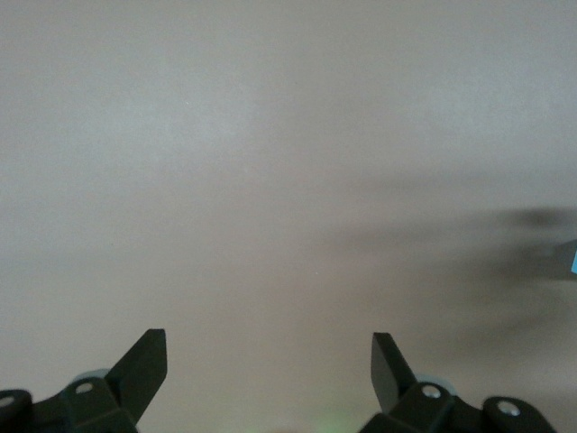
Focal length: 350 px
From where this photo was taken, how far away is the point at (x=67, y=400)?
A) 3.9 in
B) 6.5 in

A)

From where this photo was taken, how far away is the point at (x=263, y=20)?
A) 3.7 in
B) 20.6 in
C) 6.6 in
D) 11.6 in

B)

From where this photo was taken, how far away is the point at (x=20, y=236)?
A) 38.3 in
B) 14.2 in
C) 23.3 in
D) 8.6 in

C)

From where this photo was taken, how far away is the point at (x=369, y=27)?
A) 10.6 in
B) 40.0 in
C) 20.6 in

C)

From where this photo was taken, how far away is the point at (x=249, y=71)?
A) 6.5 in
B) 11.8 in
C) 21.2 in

C)

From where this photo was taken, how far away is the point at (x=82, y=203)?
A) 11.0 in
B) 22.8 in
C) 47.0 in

B)

